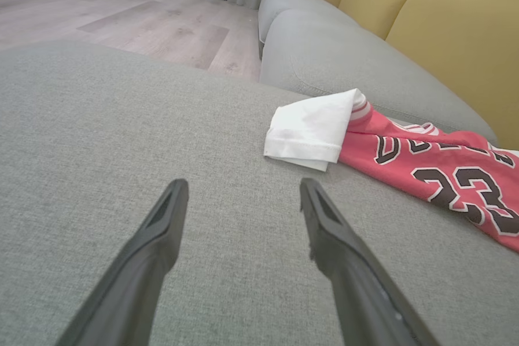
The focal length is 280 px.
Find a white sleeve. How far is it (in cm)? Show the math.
Position in the image: (309, 128)
Edges: (277, 109), (344, 135)
Size in pixels = √((344 - 277)² + (135 - 109)²) = 72 px
Physical size ≈ 6.5 cm
Depth = focal length · physical size / size in pixels = 280 · 6.5 / 72 = 25.3 cm
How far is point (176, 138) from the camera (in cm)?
25.0
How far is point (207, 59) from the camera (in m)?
1.544
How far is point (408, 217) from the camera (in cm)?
23.6
